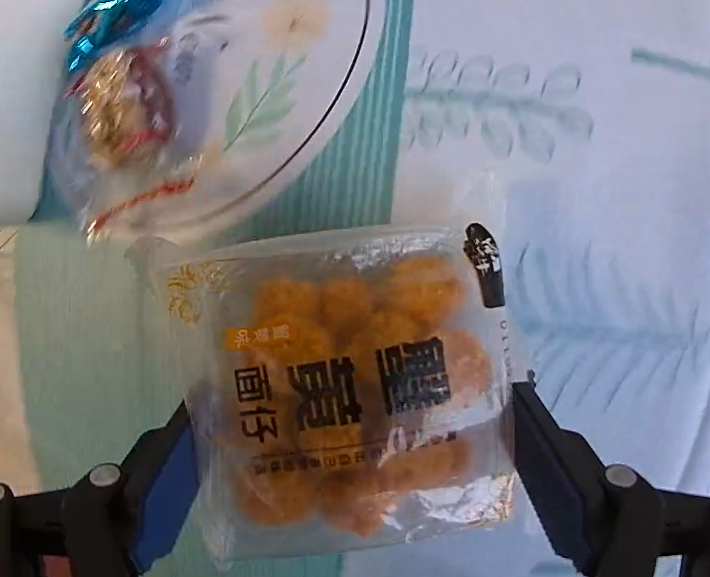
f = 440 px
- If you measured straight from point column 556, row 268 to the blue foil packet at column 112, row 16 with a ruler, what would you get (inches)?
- That's roughly 9.9 inches.
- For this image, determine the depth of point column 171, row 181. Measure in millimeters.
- Roughly 185 millimeters from the viewpoint.
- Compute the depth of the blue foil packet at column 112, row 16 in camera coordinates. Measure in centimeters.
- Looks like 17.4 centimeters.
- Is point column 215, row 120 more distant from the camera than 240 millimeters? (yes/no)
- no
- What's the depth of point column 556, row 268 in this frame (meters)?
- Close to 0.152 meters.
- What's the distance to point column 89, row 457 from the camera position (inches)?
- Close to 8.8 inches.
